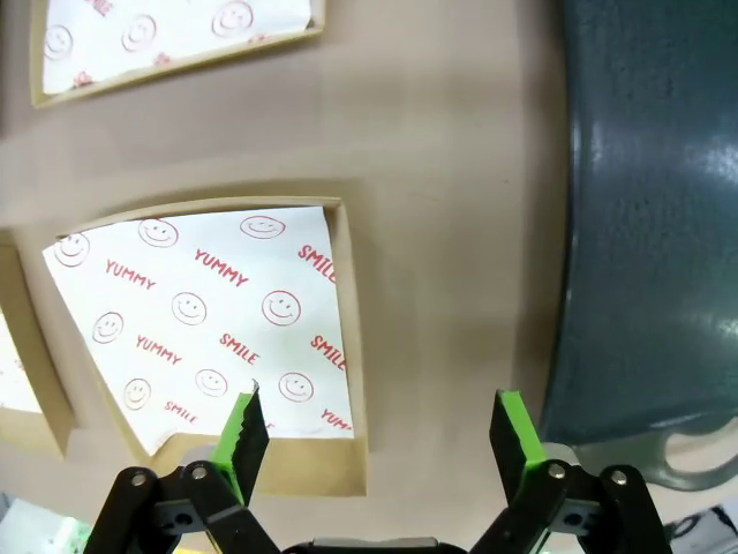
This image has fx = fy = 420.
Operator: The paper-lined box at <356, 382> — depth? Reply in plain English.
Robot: The distance between the lens and the paper-lined box at <356, 382> is 20.2 cm.
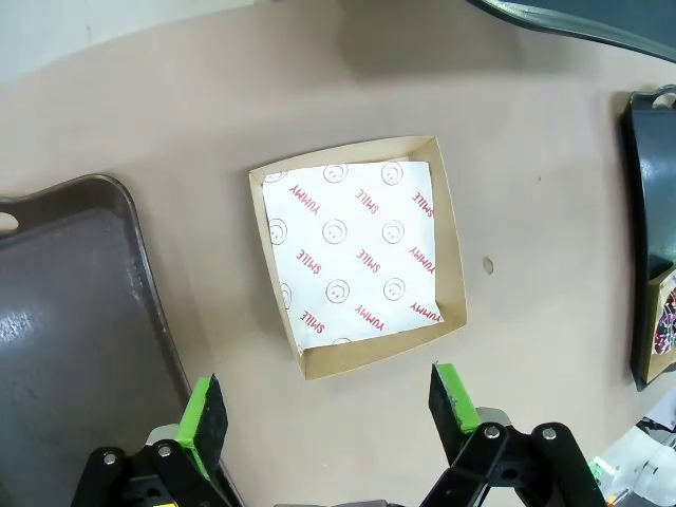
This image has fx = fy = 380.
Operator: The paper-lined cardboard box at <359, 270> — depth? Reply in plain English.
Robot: The distance between the lens and the paper-lined cardboard box at <359, 270> is 27.9 cm.
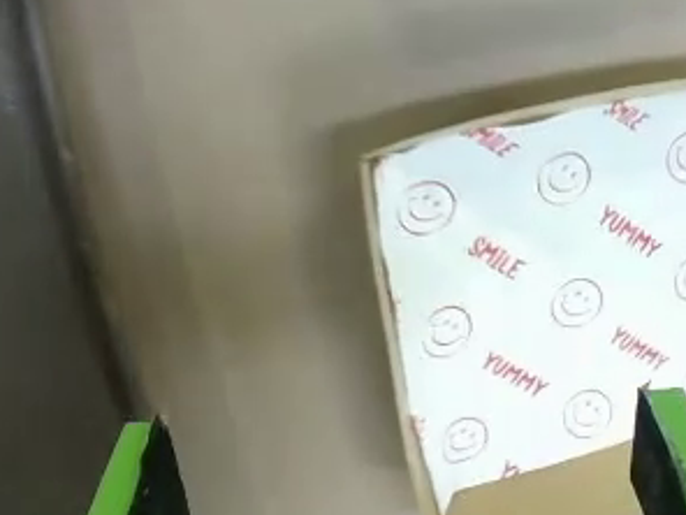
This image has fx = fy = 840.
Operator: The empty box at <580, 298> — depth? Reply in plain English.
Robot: The distance between the lens and the empty box at <580, 298> is 26.9 cm.
